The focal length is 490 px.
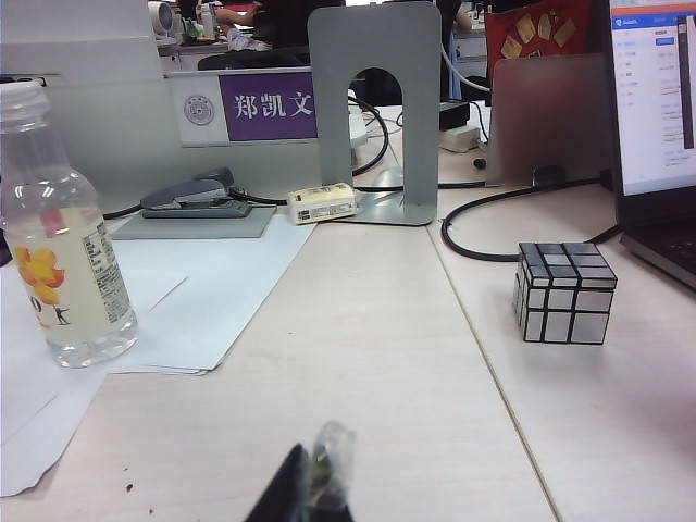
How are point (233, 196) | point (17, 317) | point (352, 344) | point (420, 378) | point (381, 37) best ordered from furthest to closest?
1. point (233, 196)
2. point (381, 37)
3. point (17, 317)
4. point (352, 344)
5. point (420, 378)

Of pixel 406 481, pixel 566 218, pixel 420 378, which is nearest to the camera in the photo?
pixel 406 481

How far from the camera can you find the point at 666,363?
35.0 cm

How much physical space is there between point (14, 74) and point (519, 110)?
0.73m

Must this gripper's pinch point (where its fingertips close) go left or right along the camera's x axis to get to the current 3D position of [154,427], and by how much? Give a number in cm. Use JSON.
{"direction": "left", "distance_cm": 12.0}

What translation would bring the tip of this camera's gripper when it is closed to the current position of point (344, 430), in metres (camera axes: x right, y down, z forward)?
(0.003, 0.070, 0.215)

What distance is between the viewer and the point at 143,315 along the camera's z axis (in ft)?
1.44

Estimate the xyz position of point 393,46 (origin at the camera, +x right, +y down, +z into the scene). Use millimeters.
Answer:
(43, -235, 547)

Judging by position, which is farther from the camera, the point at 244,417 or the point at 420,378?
the point at 420,378

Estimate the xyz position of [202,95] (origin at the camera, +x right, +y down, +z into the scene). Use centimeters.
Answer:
(-18.4, -19.9, 60.2)

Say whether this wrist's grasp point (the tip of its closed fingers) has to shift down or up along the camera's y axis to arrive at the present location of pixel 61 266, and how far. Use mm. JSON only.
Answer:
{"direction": "up", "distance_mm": 32}

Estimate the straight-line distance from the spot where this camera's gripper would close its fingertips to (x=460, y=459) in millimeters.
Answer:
218

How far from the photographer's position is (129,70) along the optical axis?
0.72m

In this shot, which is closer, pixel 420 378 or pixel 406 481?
pixel 406 481

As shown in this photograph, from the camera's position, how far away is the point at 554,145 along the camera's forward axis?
0.66 metres

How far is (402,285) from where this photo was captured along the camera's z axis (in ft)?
1.52

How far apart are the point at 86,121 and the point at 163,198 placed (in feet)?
0.43

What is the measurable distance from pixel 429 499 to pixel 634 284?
298 millimetres

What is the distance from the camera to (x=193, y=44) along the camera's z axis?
164.27 inches

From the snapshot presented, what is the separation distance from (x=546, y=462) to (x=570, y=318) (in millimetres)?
121

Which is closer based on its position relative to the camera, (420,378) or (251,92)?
(420,378)

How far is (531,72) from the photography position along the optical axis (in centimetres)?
61.4

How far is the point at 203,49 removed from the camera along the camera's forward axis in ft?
13.18

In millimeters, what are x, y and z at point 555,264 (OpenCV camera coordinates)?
(149, 4, 367)

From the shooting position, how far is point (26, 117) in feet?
1.02

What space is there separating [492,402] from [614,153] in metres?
0.31

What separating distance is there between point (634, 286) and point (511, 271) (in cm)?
10.4
